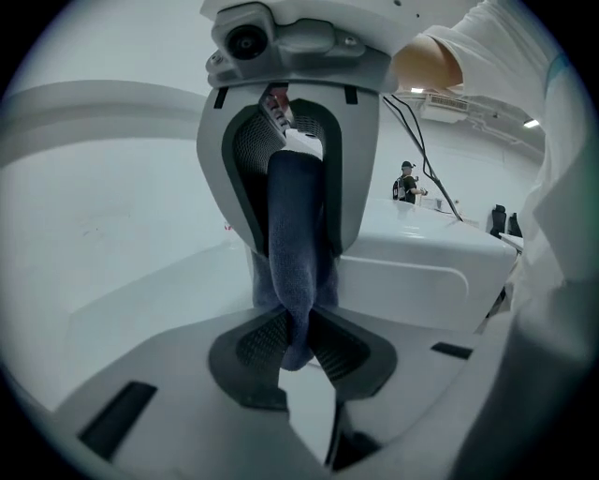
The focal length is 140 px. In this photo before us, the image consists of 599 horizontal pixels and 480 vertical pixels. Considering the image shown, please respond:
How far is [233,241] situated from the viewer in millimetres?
716

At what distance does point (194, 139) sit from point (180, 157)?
0.413ft

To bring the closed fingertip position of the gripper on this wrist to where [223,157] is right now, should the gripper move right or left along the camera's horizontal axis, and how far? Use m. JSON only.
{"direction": "left", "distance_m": 0.054}

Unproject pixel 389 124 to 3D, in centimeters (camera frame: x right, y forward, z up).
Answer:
(217.5, 248.0, 271.6)

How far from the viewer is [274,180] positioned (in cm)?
8.9

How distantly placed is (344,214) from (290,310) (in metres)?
0.072

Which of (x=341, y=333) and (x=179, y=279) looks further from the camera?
(x=179, y=279)

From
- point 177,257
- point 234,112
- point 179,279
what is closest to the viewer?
point 234,112

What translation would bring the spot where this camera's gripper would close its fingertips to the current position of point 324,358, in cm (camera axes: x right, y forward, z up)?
(0.9, -3.2, -2.9)

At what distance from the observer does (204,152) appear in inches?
2.88

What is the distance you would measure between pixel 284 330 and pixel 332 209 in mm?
89

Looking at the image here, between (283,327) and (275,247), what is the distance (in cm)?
5.6

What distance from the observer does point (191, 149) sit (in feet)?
1.771

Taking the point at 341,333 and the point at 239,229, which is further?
the point at 239,229

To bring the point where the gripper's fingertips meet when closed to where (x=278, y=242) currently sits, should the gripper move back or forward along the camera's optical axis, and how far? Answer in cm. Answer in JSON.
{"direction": "back", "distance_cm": 1.9}

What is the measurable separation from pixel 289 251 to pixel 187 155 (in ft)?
2.682

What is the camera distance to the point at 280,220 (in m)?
0.090

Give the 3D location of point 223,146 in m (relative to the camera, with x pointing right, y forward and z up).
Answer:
(-0.046, 0.072, 0.056)

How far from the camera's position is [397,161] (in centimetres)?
268.2

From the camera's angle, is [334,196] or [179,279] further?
[179,279]

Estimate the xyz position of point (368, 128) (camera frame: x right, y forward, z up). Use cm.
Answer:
(3.5, 5.7, 5.5)

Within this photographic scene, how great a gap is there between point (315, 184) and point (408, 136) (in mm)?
4167

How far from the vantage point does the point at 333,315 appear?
3.07 inches

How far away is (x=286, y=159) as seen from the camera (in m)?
0.087

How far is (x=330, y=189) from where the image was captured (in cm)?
7.0

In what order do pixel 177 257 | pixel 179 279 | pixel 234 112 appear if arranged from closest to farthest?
pixel 234 112
pixel 179 279
pixel 177 257

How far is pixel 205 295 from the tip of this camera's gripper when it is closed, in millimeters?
472
